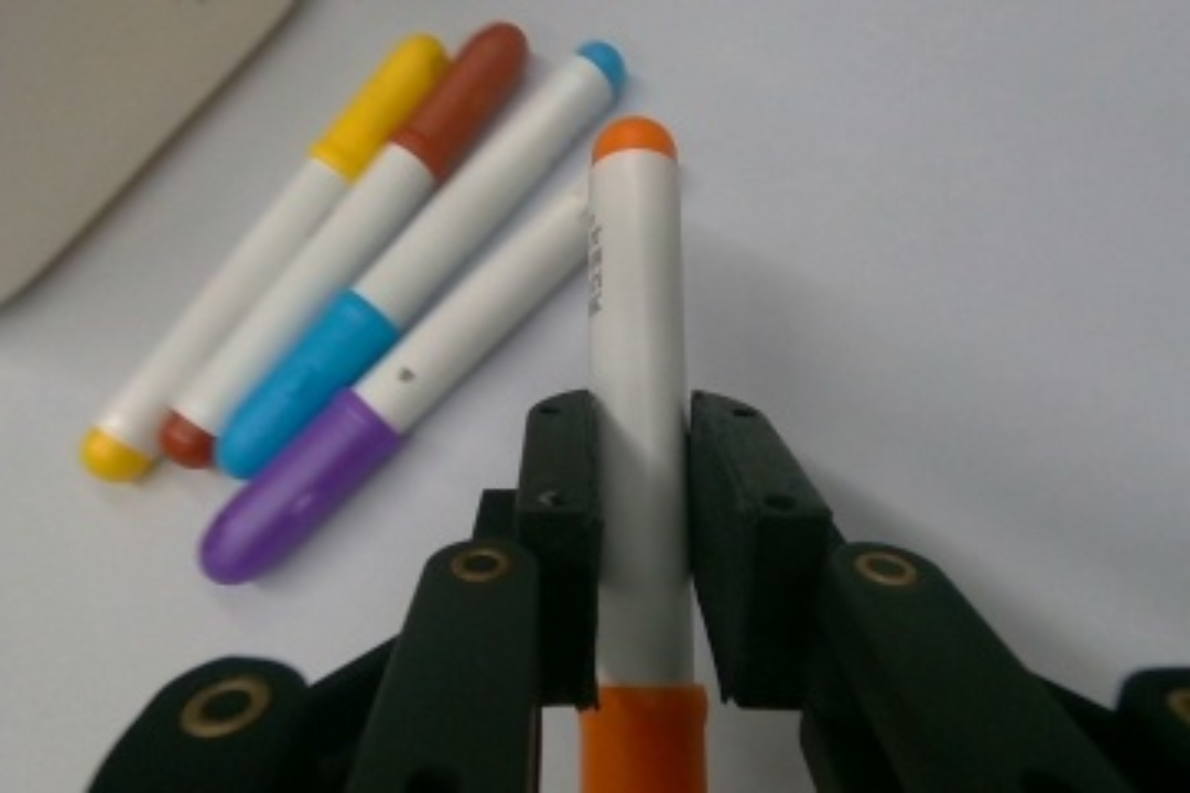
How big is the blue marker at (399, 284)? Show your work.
Real size ~ 13.5 cm
Edge pixels: (223, 468), (617, 58)
Apparent size = sqrt((617 - 223)**2 + (468 - 58)**2) = 569 px
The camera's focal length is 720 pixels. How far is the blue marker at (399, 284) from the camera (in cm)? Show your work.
Depth = focal length * real size / apparent size = 720 * 13.5 / 569 = 17.1 cm
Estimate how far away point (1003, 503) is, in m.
0.137
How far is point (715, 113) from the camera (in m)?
0.181
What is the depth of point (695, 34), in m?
0.192
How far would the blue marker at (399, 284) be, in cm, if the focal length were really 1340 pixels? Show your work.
Depth = focal length * real size / apparent size = 1340 * 13.5 / 569 = 31.8 cm
